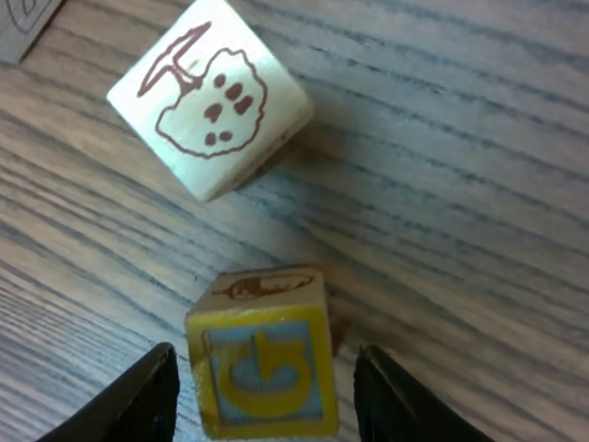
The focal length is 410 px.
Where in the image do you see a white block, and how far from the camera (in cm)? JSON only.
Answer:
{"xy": [208, 107], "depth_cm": 7.7}

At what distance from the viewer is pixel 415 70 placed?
10.3 cm

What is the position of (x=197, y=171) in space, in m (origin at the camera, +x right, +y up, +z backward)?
(-0.019, 0.010, -0.079)

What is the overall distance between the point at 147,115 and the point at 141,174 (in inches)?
1.42

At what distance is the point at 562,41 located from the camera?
10.1cm

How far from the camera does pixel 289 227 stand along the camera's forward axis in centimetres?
11.0

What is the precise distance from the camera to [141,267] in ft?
0.373

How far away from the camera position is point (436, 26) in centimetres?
10.2

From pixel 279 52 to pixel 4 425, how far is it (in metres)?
0.144

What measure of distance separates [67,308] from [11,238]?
0.027 meters

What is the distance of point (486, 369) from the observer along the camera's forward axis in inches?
4.49

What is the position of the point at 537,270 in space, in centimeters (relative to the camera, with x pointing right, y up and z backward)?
(6.3, -1.3, -10.9)

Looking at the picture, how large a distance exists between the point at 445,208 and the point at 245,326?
2.39 inches

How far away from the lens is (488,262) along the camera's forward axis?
11.0cm

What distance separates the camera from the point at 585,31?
0.330ft

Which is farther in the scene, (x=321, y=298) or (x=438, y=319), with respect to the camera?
(x=438, y=319)

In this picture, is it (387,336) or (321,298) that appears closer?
(321,298)
